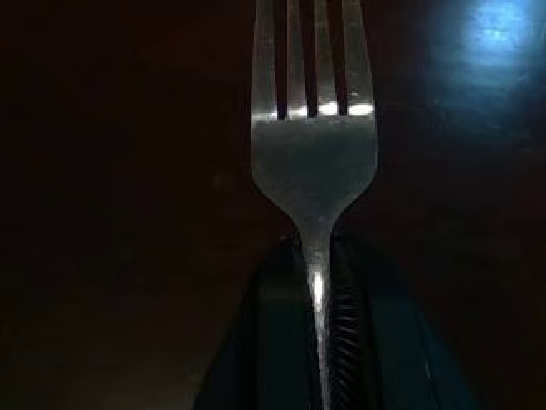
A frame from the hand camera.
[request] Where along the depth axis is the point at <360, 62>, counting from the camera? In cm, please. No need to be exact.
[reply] The depth is 13 cm.
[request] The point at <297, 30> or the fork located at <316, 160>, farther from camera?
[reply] The point at <297, 30> sits farther back.
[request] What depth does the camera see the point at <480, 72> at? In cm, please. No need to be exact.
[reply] It's roughly 24 cm from the lens.
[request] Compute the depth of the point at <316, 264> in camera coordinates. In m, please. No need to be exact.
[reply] I'd say 0.10 m.
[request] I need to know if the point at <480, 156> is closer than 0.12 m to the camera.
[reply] Nope.
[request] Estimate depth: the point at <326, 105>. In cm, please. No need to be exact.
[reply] Somewhere near 12 cm.
